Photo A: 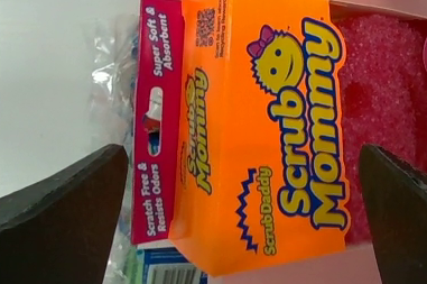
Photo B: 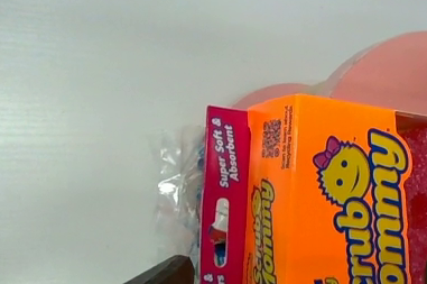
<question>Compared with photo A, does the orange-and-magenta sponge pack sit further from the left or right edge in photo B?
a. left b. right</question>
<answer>a</answer>
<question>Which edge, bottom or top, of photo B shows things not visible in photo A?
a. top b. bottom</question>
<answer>a</answer>
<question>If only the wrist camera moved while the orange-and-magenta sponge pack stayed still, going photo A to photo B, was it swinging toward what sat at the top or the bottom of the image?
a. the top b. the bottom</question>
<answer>a</answer>
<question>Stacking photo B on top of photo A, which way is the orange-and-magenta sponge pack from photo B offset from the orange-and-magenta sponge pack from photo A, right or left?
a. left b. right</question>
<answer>b</answer>
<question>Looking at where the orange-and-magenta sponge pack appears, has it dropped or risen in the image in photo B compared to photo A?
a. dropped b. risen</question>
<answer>a</answer>
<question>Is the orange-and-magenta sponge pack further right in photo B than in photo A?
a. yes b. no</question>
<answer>a</answer>
